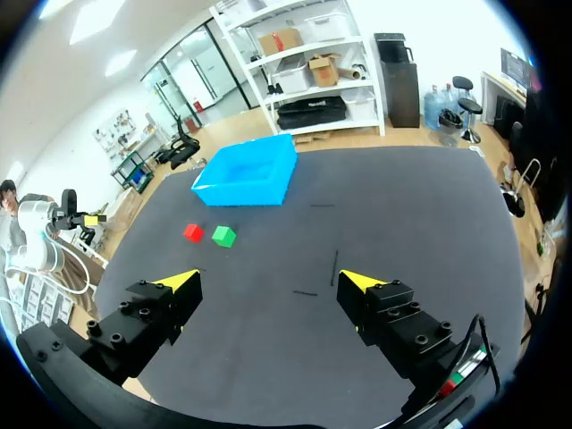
### How far is point (250, 76) from point (206, 80)?
(1) 10.76 m (2) 2.44 m (3) 4.00 m (4) 6.56 m
(2)

### What distance is point (136, 130) from the camera at?
(1) 3.41 m (2) 7.31 m
(1)

### Does the camera see point (250, 76) at a greater distance than point (206, 80)?
(1) No (2) Yes
(1)

### Less than 0.59 m between the lens and point (337, 217)?
(1) No (2) Yes
(2)

### Could you estimate how far point (189, 326) is from the camera?
(1) 0.11 m (2) 0.17 m (3) 0.27 m
(3)

